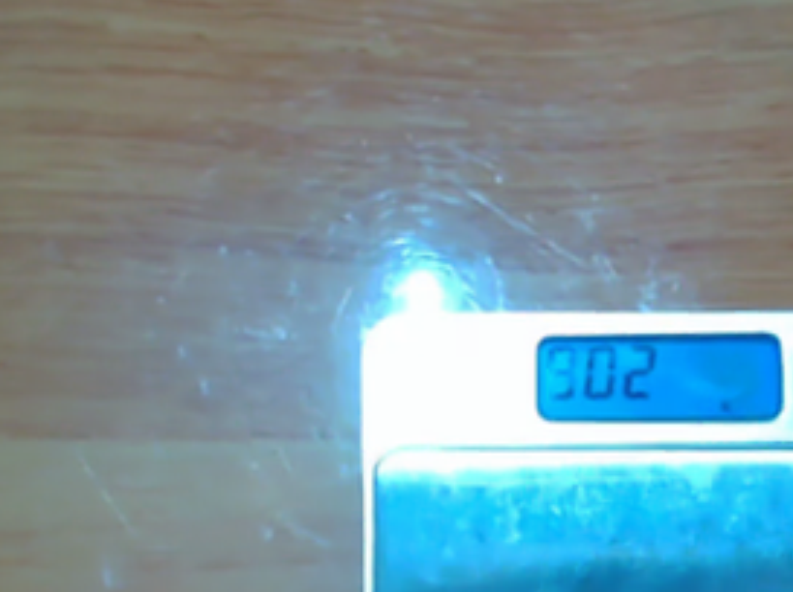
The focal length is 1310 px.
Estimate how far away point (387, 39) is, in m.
0.25
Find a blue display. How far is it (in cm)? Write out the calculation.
Location: (614, 375)
Edges: (538, 377), (779, 377)
Size in the image = 779 - 538 = 241 px
Actual size ~ 4.3 cm
Distance = focal length * actual size / size in the image = 1310 * 4.3 / 241 = 23.4 cm
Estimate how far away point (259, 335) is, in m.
0.25
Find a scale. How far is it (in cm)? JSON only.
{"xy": [663, 483], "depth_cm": 22.9}
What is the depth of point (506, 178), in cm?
24.7
